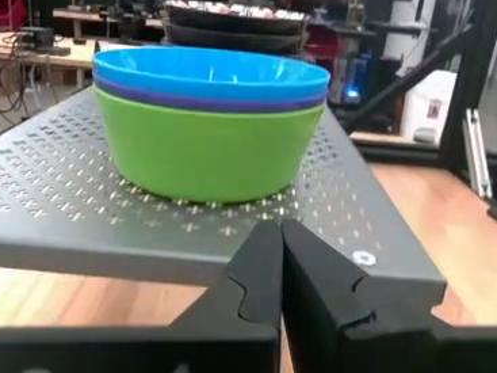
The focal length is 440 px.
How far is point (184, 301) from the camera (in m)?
0.371
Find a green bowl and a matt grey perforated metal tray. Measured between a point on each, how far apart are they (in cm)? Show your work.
Green bowl: at (201, 156), depth: about 18.5 cm
Matt grey perforated metal tray: at (31, 205), depth: about 19.0 cm
Difference in the image plane: about 7.7 cm
Depth difference = 19.0 - 18.5 = 0.5 cm
Distance = sqrt(difference in the image plane^2 + depth difference^2) = sqrt(7.7^2 + 0.5^2) = 7.7 cm
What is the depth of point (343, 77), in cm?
473.7
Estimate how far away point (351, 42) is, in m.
4.609
